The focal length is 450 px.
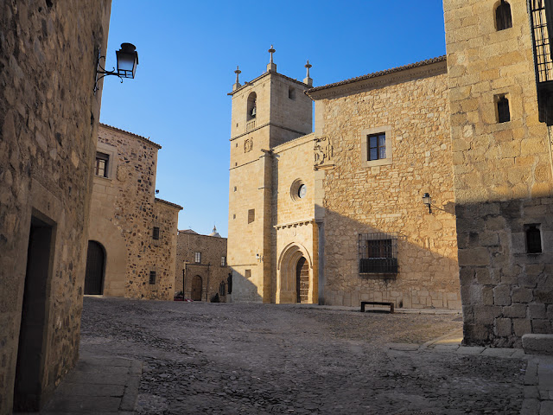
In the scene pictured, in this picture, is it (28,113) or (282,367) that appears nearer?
(28,113)

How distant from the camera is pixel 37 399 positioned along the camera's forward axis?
11.1ft

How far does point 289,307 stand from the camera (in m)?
15.7

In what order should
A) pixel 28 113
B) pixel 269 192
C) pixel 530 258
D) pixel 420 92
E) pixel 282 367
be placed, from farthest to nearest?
pixel 269 192, pixel 420 92, pixel 530 258, pixel 282 367, pixel 28 113

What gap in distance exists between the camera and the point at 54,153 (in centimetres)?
360

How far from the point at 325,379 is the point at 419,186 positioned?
1200 cm

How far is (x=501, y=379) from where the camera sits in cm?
498

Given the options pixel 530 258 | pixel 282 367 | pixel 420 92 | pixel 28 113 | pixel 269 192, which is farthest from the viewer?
pixel 269 192

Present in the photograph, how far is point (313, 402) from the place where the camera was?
407 centimetres

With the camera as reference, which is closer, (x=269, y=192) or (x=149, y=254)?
(x=149, y=254)

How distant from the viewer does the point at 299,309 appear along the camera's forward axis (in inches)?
571

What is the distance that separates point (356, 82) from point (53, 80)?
15041mm

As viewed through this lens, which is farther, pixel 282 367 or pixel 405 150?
pixel 405 150

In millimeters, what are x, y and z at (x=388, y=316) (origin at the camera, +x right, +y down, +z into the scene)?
(3112, 3016, 12555)

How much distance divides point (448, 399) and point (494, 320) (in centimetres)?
356

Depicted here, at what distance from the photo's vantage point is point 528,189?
729 centimetres

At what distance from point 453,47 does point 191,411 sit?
7.63 meters

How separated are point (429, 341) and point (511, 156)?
342 cm

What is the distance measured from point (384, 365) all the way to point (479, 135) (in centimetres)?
440

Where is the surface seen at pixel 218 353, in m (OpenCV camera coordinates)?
(-0.81, 2.01, 6.23)

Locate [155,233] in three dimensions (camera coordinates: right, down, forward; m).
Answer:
(-4.91, 1.07, 18.25)

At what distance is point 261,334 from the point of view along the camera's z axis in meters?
8.42

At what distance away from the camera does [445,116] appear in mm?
15422
